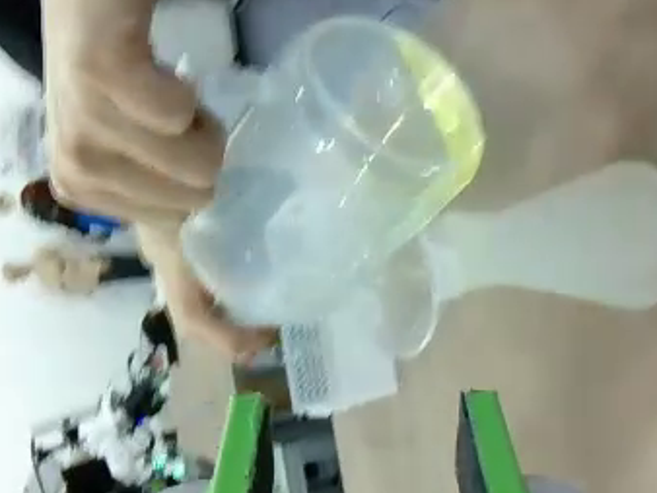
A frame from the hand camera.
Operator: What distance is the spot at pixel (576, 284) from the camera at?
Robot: 41 cm
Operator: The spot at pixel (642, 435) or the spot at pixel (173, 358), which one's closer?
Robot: the spot at pixel (642, 435)
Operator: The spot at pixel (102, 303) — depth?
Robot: 459 cm
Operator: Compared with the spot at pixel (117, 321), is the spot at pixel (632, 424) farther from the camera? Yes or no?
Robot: no
